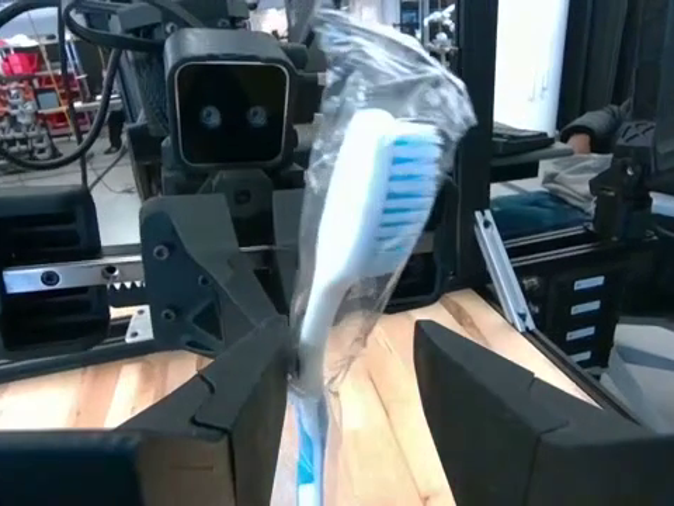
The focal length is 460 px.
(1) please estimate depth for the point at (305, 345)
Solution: 10.5 centimetres
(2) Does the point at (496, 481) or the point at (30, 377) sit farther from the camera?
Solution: the point at (30, 377)
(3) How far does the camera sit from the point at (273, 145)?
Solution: 18.6 centimetres
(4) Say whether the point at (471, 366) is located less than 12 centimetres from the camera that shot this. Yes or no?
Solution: yes
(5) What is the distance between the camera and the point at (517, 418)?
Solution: 6.4 centimetres
